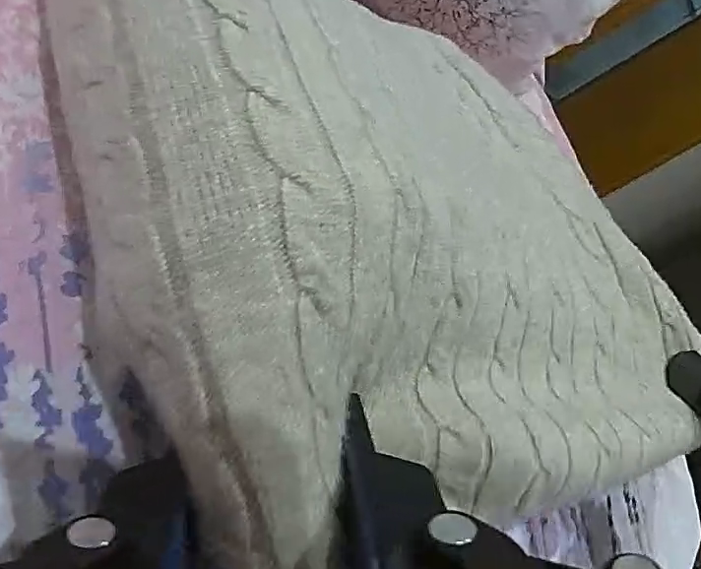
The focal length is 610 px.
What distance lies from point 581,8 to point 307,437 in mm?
368

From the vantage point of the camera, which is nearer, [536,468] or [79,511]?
[79,511]

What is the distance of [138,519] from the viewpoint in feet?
0.260

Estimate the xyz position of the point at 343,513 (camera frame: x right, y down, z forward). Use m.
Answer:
(-0.001, 0.037, 0.094)

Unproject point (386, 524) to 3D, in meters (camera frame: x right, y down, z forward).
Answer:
(0.006, 0.034, 0.082)

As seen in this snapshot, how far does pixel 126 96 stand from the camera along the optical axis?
0.107 meters

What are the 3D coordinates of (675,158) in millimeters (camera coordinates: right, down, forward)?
(902, -331, 1475)

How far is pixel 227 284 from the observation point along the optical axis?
0.098 m

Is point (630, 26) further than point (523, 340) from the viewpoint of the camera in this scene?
Yes

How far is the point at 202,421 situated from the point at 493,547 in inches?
1.88

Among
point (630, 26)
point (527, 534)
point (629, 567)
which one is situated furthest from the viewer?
point (630, 26)

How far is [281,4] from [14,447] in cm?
11.1

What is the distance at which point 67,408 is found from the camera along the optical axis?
111 millimetres

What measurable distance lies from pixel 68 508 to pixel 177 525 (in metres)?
0.038

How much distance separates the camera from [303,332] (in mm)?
100

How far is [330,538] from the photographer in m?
0.093

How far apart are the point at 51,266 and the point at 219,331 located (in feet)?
0.168

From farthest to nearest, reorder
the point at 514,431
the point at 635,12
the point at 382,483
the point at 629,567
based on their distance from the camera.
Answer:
1. the point at 635,12
2. the point at 514,431
3. the point at 382,483
4. the point at 629,567

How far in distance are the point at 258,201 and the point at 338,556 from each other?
2.43 inches

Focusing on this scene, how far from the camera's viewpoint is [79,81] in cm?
11.6

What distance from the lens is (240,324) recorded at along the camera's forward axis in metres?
0.097

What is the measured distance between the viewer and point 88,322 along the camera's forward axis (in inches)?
4.83

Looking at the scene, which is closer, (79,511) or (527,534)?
(79,511)
